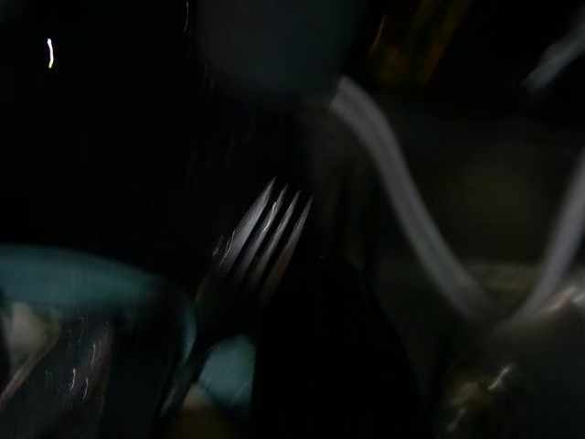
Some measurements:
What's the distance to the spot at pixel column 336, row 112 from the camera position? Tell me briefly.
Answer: The z-distance from the camera to the spot at pixel column 336, row 112 is 10.9 in.
